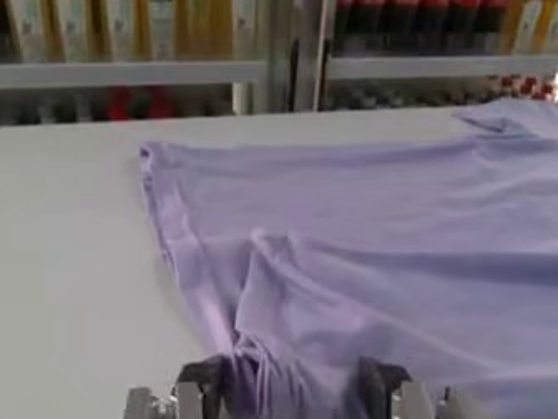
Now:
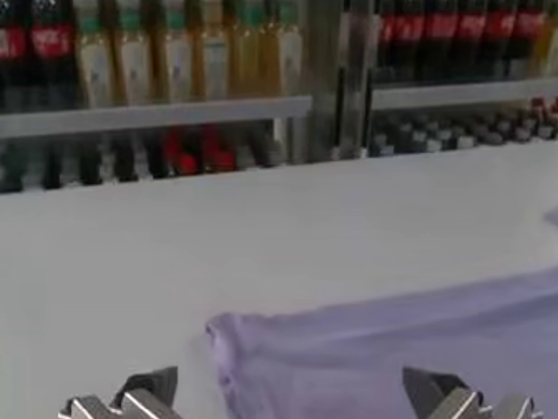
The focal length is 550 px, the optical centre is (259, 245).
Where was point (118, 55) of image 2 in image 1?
[54, 5]
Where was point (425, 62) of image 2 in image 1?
[389, 30]
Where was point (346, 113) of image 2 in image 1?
[300, 82]
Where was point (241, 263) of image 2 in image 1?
[126, 216]
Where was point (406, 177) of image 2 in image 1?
[341, 133]
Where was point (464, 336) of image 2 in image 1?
[373, 305]
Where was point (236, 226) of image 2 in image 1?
[132, 177]
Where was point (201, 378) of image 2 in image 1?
[34, 346]
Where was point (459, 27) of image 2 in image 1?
out of view
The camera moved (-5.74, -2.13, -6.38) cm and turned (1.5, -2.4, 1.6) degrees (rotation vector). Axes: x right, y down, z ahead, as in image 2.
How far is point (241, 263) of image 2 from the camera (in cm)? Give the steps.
Same point in image 1: (126, 216)
Lens distortion: small
Without the rotation = (126, 216) rotated by (-1.5, 2.4, -1.6) degrees = (150, 234)
Disparity in x = 150 - 241 = -91 px
Pixels from centre = 150 - 259 = -109 px
Depth = (focal length * move right - pixels from centre * move ahead) / disparity = (550 * (-5.74) - (-109) * (-6.38)) / (-91) = (-3157 - 695.42) / (-91) = -3852.42 / (-91) = 42.3 cm
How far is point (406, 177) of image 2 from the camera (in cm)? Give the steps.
Same point in image 1: (341, 133)
Lens distortion: small
Without the rotation = (341, 133) rotated by (-1.5, 2.4, -1.6) degrees = (361, 145)
Disparity in x = 361 - 406 = -45 px
Pixels from centre = 361 - 259 = 102 px
Depth = (focal length * move right - pixels from centre * move ahead) / disparity = (550 * (-5.74) - 102 * (-6.38)) / (-45) = (-3157 - (-650.76)) / (-45) = -2506.24 / (-45) = 55.7 cm
